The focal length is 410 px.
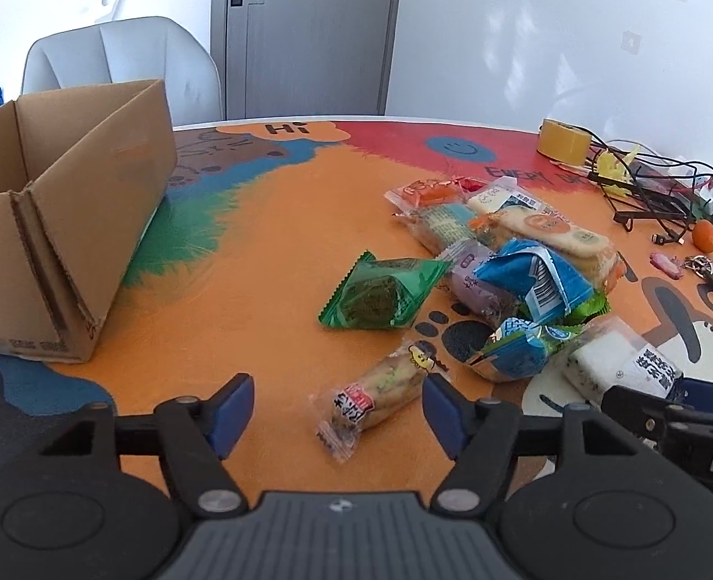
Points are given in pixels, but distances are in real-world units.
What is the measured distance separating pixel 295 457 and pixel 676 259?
424 millimetres

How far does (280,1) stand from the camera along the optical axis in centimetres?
146.4

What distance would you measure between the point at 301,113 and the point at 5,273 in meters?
1.943

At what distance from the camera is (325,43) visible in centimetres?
166.6

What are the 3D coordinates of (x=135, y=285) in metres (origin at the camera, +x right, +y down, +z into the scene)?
(-0.135, -0.003, 0.224)

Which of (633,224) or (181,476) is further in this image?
(633,224)

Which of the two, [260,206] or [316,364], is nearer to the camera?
[316,364]

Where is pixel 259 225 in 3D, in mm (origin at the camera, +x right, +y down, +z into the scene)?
(-71, -47, 289)

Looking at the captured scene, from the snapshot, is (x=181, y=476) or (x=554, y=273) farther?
(x=554, y=273)

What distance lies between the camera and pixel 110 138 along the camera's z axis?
176mm

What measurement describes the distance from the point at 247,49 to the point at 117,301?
1774mm

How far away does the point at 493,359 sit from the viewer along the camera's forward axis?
18.7cm

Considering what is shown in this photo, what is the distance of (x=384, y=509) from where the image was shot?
5.8cm

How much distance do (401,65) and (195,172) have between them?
169.6cm

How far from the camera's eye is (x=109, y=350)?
18.3 cm

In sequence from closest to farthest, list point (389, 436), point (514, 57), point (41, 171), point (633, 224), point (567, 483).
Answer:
point (567, 483) → point (389, 436) → point (41, 171) → point (633, 224) → point (514, 57)

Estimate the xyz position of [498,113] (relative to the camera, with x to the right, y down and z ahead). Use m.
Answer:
(0.465, -0.568, 1.179)

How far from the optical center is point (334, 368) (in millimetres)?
196

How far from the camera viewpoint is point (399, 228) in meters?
0.310

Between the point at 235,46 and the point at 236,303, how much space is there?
1.776 metres

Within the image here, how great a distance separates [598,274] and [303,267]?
18.1cm

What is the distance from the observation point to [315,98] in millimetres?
1835

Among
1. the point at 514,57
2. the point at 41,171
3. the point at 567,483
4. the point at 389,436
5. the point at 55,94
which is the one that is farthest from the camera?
the point at 514,57
